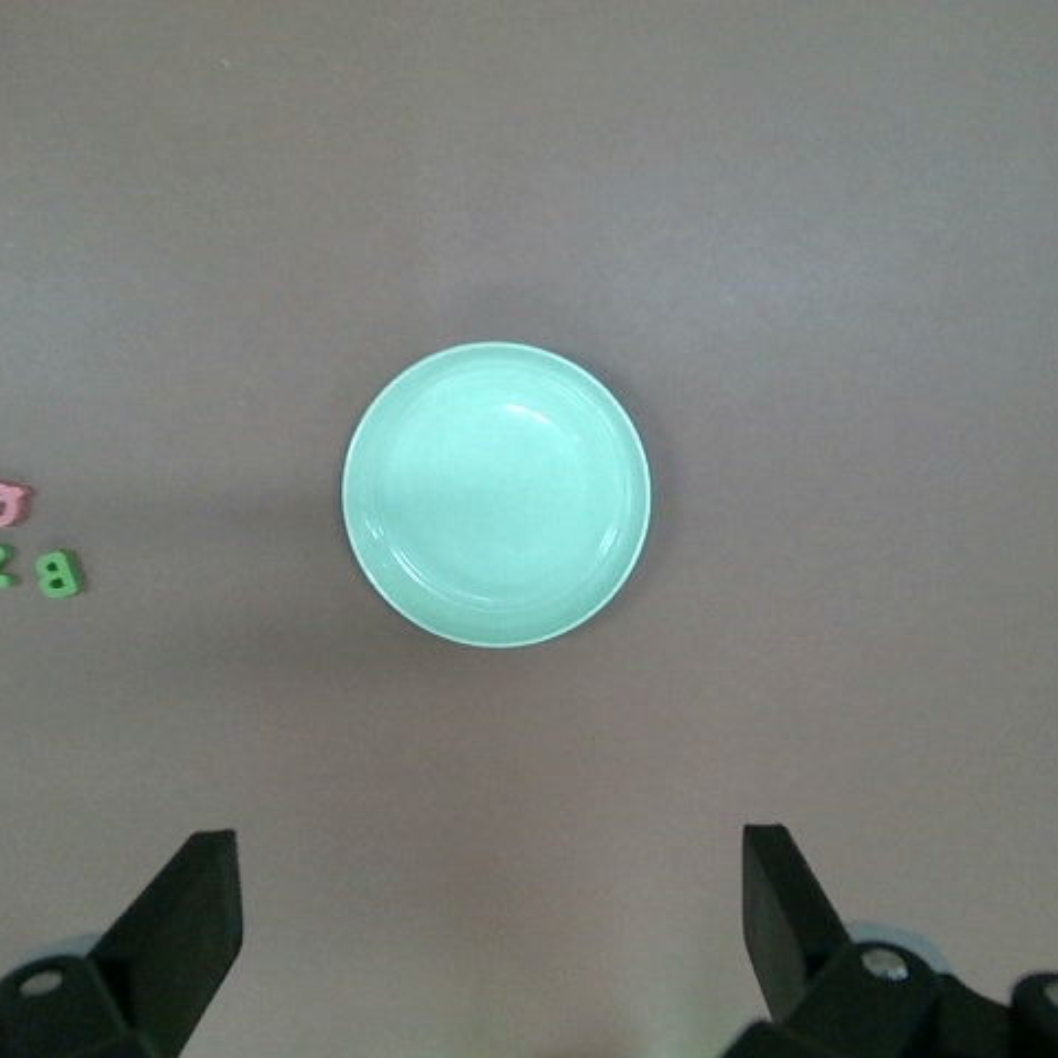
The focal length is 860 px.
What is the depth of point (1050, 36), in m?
0.513
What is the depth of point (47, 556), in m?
0.582
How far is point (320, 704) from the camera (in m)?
0.603
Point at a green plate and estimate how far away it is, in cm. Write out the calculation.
Pixel: (494, 483)
Endpoints: (388, 387), (603, 602)
Apparent size = √((603 - 388)² + (602 - 387)²) = 304 px
True size ≈ 19.6 cm
Distance from the camera = focal length · true size / apparent size = 860 · 19.6 / 304 = 55.4 cm
